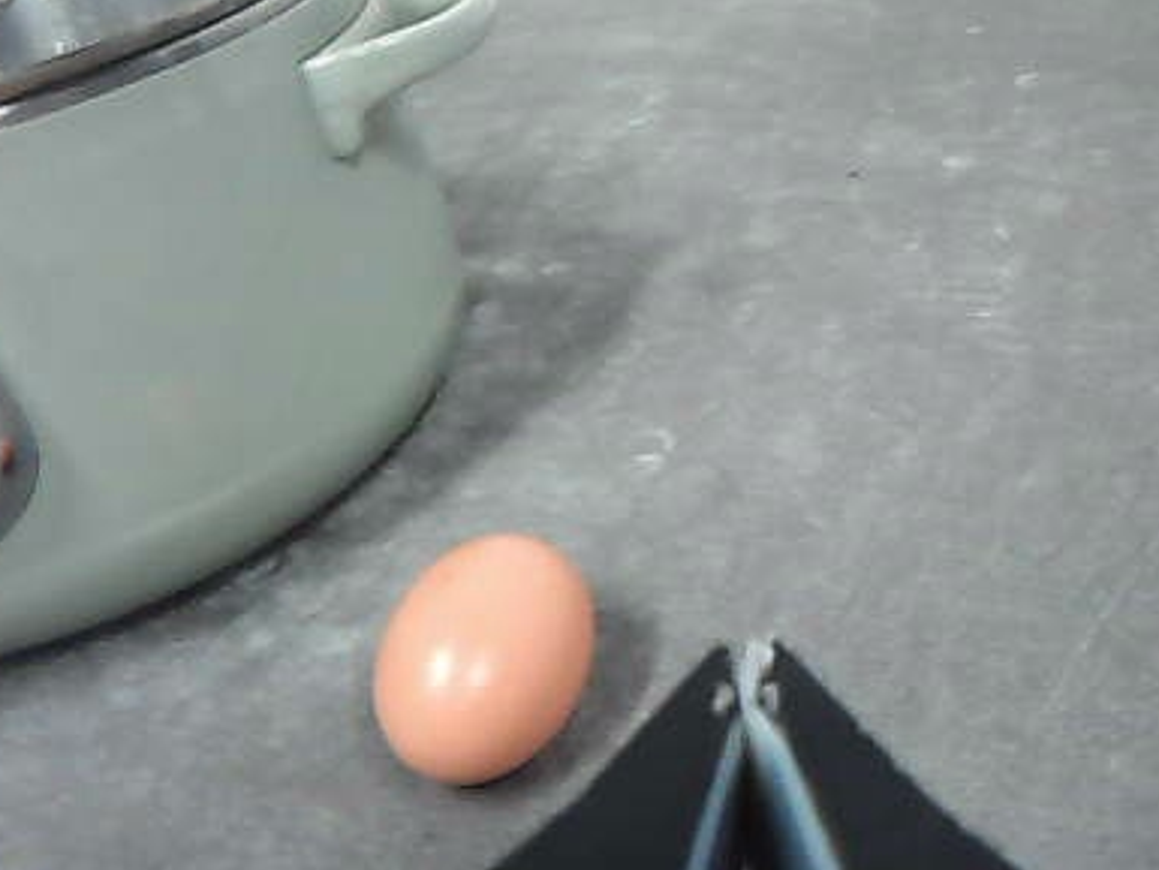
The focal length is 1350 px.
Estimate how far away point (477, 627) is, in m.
0.279
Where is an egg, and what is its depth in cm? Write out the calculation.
Pixel: (486, 654)
Opposite edges: (433, 781), (536, 540)
Size in pixels = √((536 − 433)² + (781 − 540)²) = 262 px
Real size ≈ 5.6 cm
Depth = focal length × real size / size in pixels = 1350 × 5.6 / 262 = 28.9 cm
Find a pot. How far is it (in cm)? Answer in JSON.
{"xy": [37, 302], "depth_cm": 28.4}
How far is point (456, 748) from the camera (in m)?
0.272
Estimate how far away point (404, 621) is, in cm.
28.8
